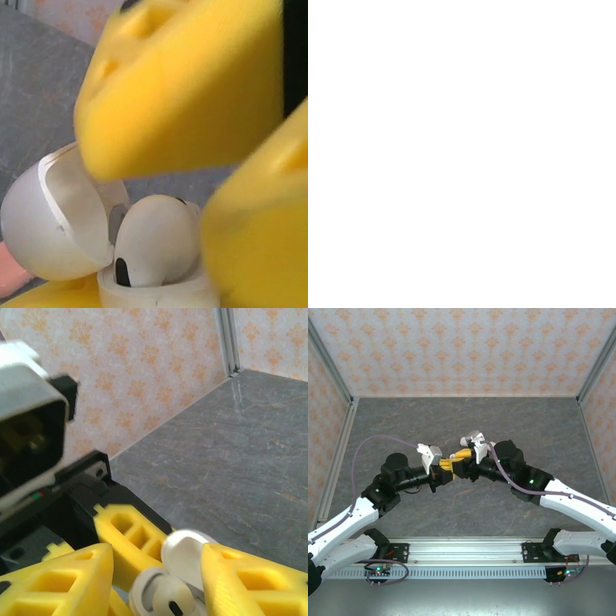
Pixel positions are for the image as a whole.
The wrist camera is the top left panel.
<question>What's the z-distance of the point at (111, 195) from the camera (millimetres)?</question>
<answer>~85 mm</answer>
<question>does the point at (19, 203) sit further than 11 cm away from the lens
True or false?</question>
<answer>false</answer>
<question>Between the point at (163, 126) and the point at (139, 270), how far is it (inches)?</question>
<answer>~1.1 in</answer>
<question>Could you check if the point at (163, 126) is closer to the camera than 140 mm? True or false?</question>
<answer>true</answer>
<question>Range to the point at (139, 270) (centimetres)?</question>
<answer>~6.9 cm</answer>
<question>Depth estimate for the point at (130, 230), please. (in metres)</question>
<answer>~0.072 m</answer>
